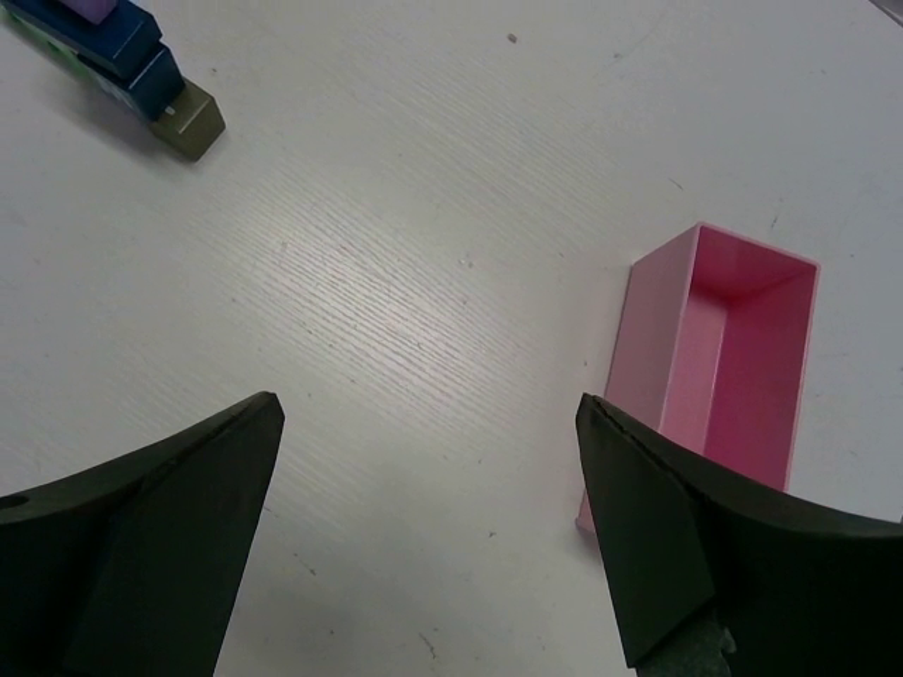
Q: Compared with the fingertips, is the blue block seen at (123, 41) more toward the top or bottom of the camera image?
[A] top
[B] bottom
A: [A] top
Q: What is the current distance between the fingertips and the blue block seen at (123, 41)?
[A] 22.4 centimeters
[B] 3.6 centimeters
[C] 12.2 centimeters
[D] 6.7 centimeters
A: [A] 22.4 centimeters
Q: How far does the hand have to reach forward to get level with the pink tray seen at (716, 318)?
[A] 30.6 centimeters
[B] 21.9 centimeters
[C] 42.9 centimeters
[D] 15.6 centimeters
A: [D] 15.6 centimeters
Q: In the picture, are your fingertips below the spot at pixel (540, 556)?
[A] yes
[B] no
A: [B] no
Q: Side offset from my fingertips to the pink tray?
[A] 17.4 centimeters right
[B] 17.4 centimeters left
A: [A] 17.4 centimeters right
